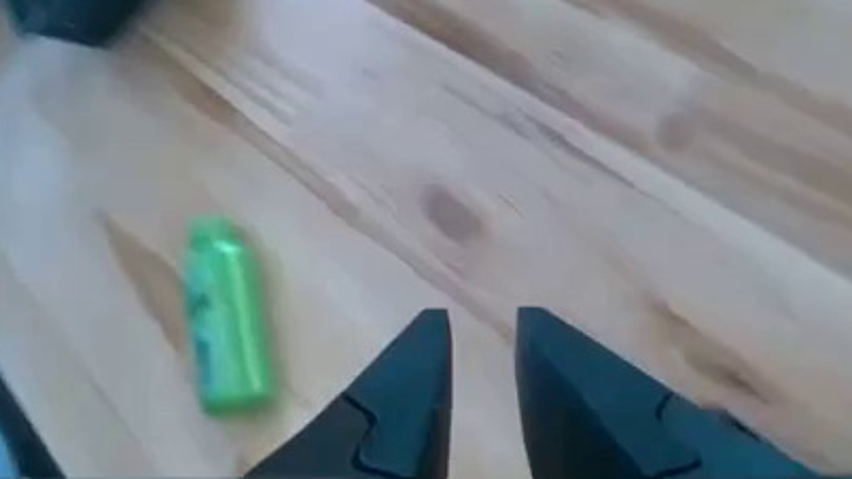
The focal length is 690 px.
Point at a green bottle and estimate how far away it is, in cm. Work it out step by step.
Position in the image: (223, 318)
Edge pixels: (213, 217), (241, 412)
Apparent span = sqrt((241 - 213)**2 + (412 - 217)**2) = 197 px
Actual span ~ 10.0 cm
Depth = focal length * actual span / apparent span = 690 * 10.0 / 197 = 35.0 cm
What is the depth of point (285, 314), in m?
0.34
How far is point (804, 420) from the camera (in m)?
0.23
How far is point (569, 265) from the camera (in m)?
0.28
